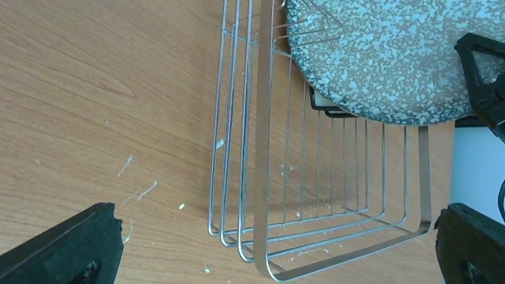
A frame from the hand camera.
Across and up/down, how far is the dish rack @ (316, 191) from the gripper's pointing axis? Right by 0.052 m and down by 0.231 m
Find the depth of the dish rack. Roughly 0.458 m
